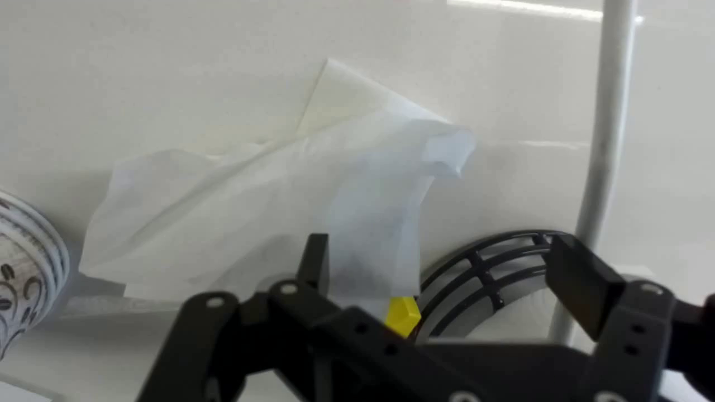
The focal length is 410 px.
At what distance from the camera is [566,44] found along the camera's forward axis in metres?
0.220

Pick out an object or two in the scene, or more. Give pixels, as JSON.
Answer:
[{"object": "white cable", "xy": [606, 112]}]

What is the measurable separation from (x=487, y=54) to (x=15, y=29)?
0.213 metres

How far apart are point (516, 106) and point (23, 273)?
0.870 ft

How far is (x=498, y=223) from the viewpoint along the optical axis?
278mm

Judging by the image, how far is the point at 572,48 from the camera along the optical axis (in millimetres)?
222

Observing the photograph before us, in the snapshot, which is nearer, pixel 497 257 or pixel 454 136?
pixel 454 136

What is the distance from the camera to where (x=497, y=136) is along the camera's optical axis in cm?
24.1

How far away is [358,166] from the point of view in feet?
0.723

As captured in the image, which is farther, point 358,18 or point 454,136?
point 454,136

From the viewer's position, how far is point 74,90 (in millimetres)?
185

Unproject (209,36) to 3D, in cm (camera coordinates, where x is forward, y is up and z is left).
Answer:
(18.4, 7.5, 6.8)

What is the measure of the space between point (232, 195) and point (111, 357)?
0.154 meters

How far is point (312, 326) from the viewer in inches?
3.72

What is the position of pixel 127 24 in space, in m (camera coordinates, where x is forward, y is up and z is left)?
(0.175, 0.076, 0.100)

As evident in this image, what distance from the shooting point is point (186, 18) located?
179mm

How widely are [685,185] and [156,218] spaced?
0.349 metres

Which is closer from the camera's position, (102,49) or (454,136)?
(102,49)
